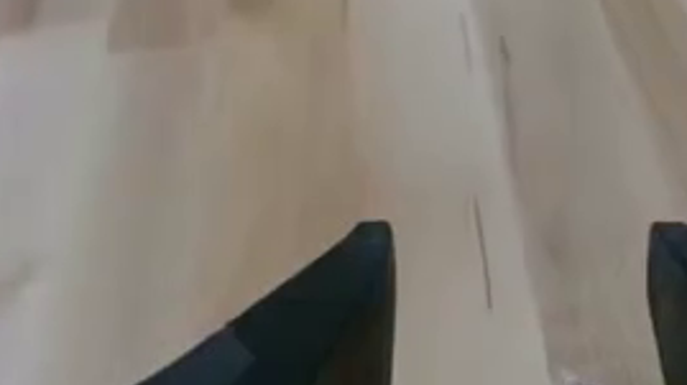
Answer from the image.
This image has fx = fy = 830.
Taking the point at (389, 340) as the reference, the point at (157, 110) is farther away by 18.4 centimetres.
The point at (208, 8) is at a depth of 31.1 centimetres.
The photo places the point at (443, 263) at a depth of 22.7 centimetres.
